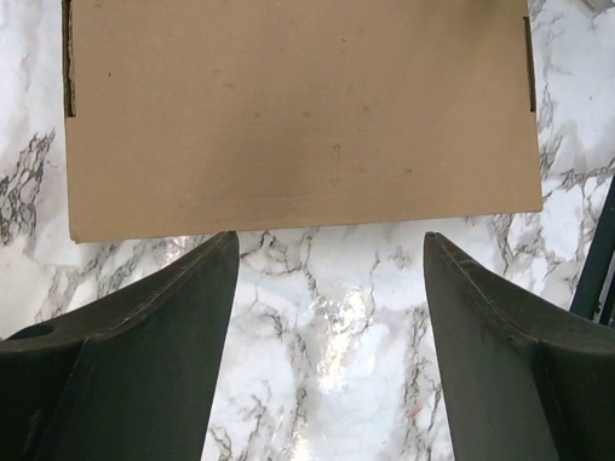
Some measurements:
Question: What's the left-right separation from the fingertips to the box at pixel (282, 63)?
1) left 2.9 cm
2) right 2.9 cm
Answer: 1

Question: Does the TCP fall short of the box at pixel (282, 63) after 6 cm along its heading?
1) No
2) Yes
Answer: 2

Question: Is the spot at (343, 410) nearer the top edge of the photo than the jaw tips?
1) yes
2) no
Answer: 2

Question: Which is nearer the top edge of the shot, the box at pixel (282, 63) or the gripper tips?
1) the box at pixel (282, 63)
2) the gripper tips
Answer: 1

